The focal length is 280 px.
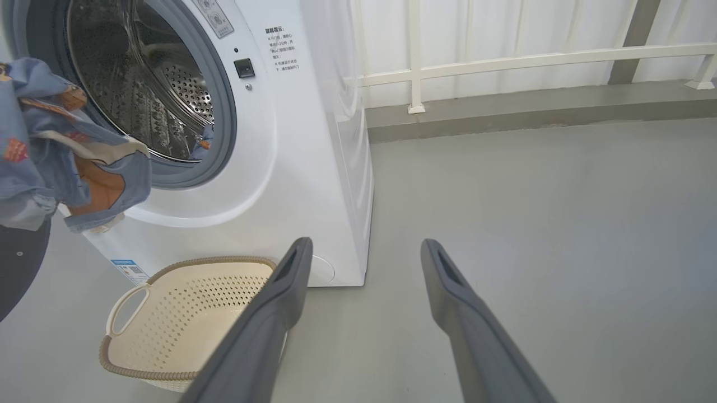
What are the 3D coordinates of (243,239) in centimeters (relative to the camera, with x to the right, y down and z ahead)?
(-21.4, 7.6, 52.3)

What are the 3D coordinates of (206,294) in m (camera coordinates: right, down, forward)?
(-0.324, 0.206, 0.592)

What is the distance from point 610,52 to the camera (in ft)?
3.099

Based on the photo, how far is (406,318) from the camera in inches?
20.41

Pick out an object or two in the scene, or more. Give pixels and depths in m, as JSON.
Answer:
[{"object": "white railing", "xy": [506, 64], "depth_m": 0.993}]

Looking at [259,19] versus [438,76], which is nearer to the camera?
[259,19]

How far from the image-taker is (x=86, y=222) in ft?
0.963

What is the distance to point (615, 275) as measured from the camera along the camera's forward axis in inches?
19.78

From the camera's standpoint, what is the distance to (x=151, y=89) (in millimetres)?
597

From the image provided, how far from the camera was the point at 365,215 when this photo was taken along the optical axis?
636 mm

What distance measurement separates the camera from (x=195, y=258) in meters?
0.573

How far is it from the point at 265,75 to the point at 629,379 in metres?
0.665

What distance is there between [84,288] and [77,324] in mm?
138

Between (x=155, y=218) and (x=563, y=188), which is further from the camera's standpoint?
(x=563, y=188)

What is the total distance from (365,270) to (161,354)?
1.413 ft

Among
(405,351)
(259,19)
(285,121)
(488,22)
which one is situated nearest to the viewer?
(259,19)

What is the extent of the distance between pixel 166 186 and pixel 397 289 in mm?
482

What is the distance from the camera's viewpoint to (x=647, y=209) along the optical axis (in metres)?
0.610
